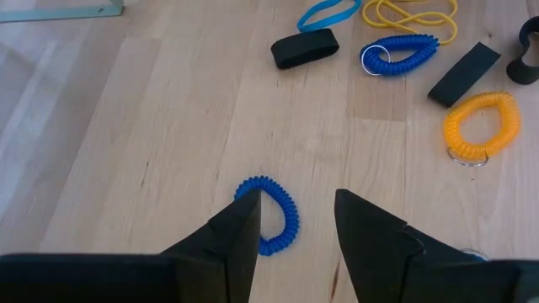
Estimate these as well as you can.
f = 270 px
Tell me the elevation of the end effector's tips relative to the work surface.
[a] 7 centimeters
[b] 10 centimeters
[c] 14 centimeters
b
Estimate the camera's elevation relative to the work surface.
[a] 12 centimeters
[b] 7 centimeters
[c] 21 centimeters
c
